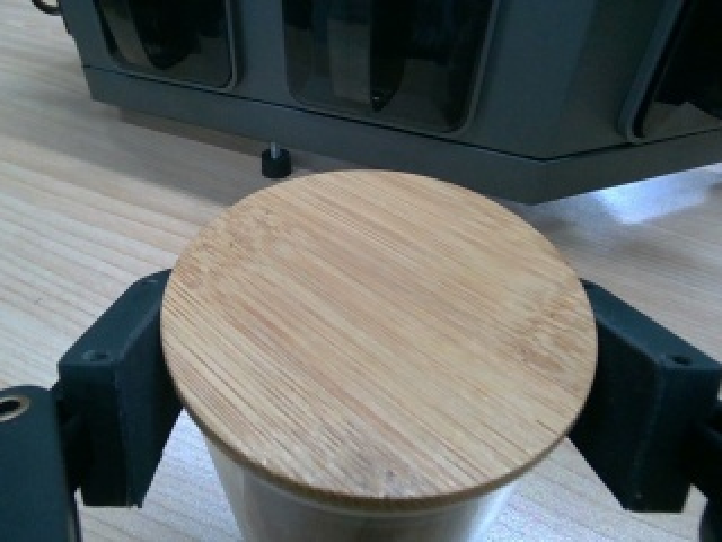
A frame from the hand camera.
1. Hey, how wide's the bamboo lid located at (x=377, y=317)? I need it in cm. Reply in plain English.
The real-world width of the bamboo lid located at (x=377, y=317) is close to 5.3 centimetres.
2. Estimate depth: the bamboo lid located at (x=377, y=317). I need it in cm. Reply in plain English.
In this image, the depth of the bamboo lid located at (x=377, y=317) is roughly 6.3 centimetres.
